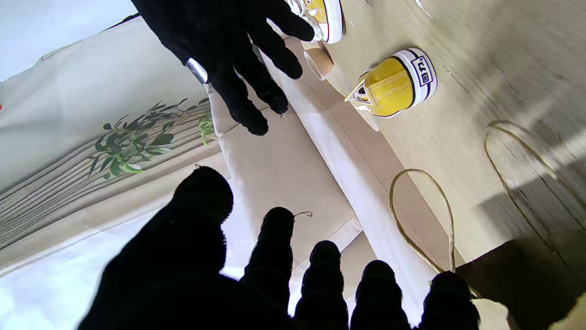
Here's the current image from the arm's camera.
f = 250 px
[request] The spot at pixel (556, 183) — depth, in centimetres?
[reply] 18.1 cm
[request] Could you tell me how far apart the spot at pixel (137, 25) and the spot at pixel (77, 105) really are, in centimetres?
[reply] 40.7 cm
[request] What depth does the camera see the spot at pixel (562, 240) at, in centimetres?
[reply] 20.0 cm
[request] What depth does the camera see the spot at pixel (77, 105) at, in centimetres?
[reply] 83.7 cm
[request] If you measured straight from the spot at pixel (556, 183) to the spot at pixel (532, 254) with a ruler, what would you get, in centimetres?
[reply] 10.3 cm
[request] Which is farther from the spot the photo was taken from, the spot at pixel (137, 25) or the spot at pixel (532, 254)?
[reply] the spot at pixel (137, 25)
